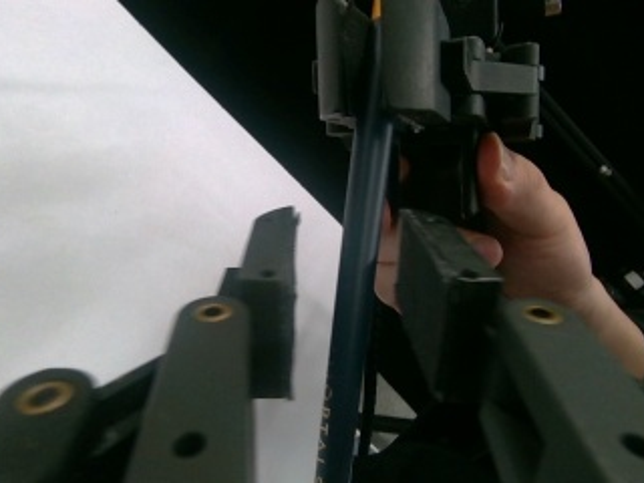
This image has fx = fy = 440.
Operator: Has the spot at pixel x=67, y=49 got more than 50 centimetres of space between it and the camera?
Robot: No.
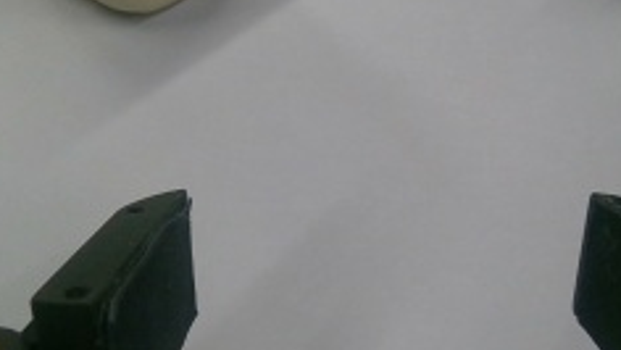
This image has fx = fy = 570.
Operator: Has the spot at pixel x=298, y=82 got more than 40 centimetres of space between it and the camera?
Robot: No.
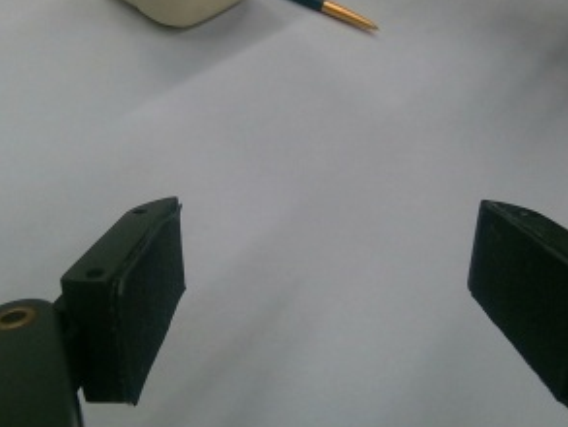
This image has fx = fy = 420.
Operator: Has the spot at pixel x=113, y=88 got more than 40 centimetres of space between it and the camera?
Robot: No.
